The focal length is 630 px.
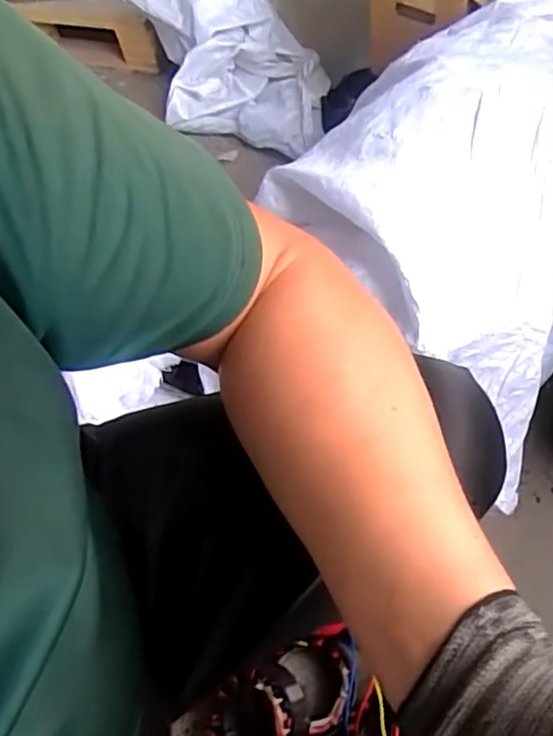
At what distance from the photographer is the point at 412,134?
666mm

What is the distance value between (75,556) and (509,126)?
0.599 meters

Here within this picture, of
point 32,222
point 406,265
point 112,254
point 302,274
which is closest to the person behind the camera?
point 32,222

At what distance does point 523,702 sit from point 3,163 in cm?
25.4

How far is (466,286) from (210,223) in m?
0.399

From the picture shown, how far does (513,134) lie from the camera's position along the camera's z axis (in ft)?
2.137

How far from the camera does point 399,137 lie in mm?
669

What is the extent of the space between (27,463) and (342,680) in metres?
0.581

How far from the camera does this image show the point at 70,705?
33.0 centimetres

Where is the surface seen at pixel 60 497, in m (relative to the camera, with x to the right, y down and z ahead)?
(-0.094, 0.057, 0.299)

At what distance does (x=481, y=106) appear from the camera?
2.210 feet

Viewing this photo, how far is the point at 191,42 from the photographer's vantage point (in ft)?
4.359

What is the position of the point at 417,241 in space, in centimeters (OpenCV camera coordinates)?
(14.7, -13.2, 63.8)

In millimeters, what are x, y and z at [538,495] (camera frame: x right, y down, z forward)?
(364, 176, 854)

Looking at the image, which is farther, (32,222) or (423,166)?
(423,166)

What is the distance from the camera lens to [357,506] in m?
0.278

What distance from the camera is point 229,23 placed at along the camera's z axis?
130.1cm

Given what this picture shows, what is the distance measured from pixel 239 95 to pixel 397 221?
2.888 feet

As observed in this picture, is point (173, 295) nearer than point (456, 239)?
Yes

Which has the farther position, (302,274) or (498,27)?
(498,27)

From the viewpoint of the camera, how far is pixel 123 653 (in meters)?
0.374

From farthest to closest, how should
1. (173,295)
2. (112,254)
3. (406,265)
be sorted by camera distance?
(406,265)
(173,295)
(112,254)

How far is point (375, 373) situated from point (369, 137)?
471 millimetres
